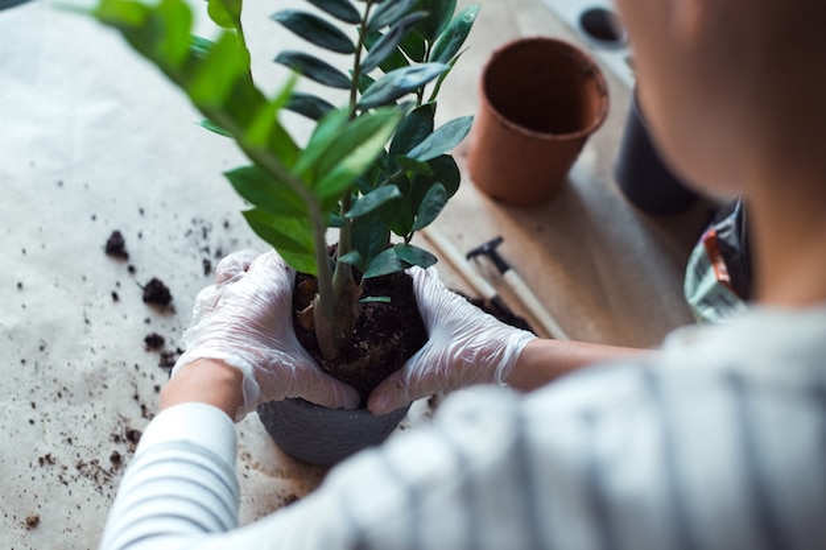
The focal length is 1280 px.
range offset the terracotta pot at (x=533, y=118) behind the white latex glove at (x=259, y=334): 391 mm
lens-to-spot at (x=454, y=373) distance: 1101 mm
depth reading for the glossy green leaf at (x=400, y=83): 921 mm
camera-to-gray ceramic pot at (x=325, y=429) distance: 1125 mm
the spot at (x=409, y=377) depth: 1084 mm
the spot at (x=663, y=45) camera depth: 750 mm
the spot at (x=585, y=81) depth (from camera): 1390 mm
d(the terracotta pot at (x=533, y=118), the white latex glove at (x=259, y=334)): 524 mm
